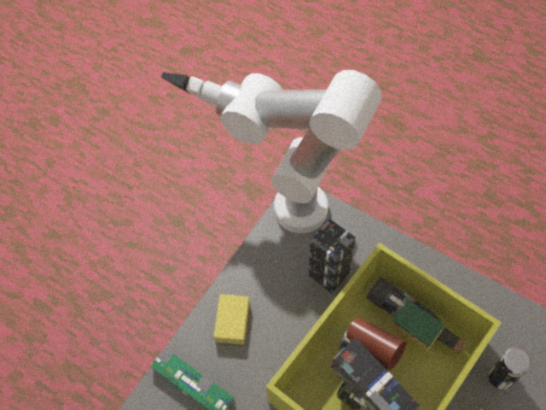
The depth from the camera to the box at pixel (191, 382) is 4.7 feet.
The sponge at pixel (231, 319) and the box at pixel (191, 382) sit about 0.5 feet from each other.
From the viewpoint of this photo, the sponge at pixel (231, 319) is 4.9 feet away.
